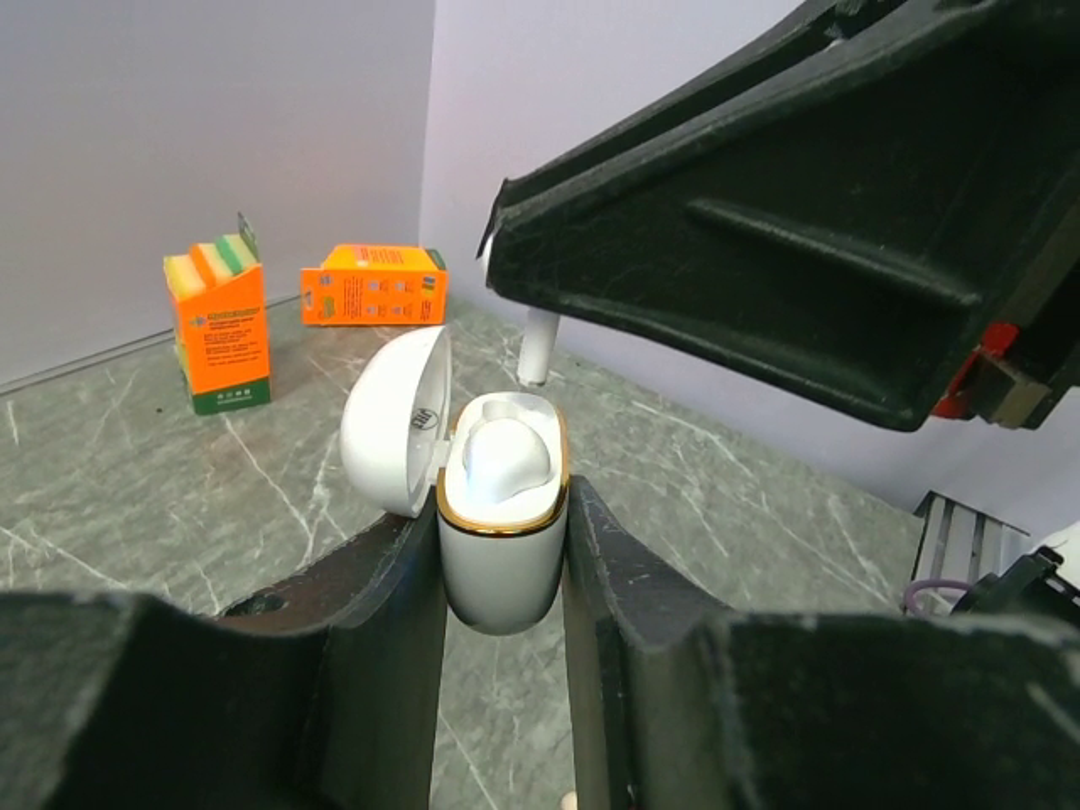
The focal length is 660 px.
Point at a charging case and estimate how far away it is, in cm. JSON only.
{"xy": [500, 468], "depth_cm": 10.9}
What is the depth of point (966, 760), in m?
0.030
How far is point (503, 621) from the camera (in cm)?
11.5
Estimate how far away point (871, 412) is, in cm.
11.6
